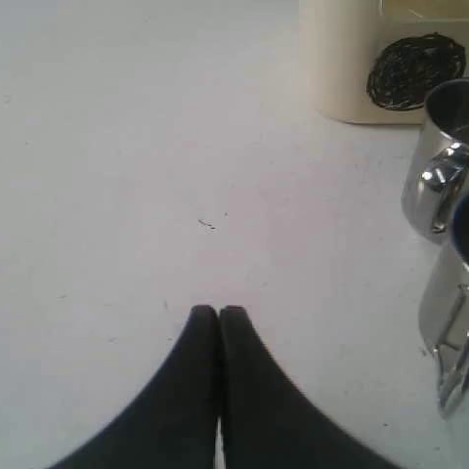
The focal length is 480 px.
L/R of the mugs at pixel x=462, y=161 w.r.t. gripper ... Right
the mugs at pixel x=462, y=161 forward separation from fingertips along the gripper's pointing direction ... 15cm
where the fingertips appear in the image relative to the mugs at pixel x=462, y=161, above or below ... Below
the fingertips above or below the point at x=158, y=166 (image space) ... Below
